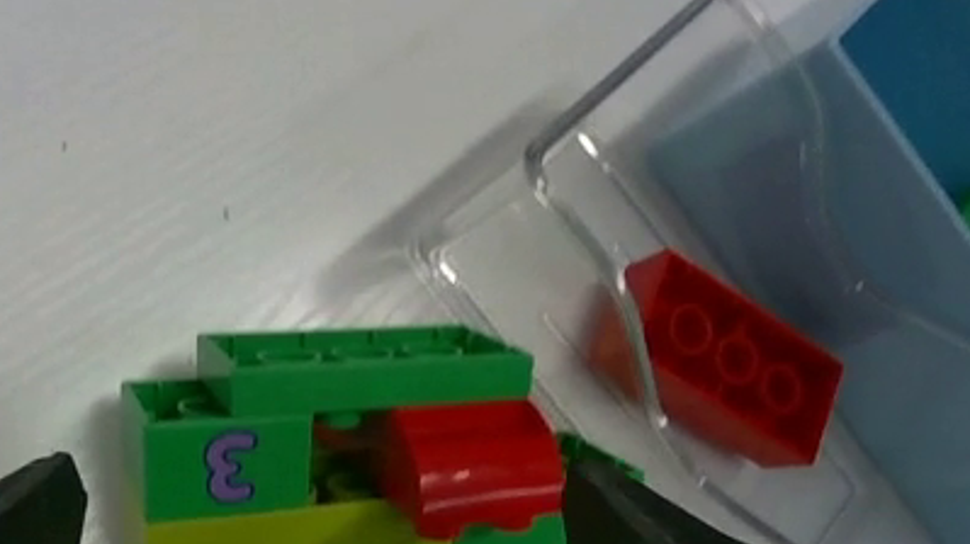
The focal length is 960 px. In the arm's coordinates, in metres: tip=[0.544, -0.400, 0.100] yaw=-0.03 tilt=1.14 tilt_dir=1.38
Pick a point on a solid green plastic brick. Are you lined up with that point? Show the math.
Solid green plastic brick: pixel (322, 372)
Spot straight below the gripper: (267, 501)
Offset right in the image ≈ 0.007 m
Offset up in the image ≈ 0.023 m
Image right, in the arm's axes = (cos(yaw), sin(yaw)) = (cos(-0.03), sin(-0.03)) = (1.000, -0.030)
Image up, in the arm's axes = (-sin(yaw), cos(yaw)) = (0.030, 1.000)
Move = offset right × image right + offset up × image up = 0.007 × (1.000, -0.030) + 0.023 × (0.030, 1.000) = (0.008, 0.023) m
New position = tip + move = (0.544, -0.400) + (0.008, 0.023) = (0.552, -0.377) m
Distance to move = √(0.008² + 0.023²) = 0.024 m
Lined up (within 0.02 m)? 0.024 ≥ 0.02, so no
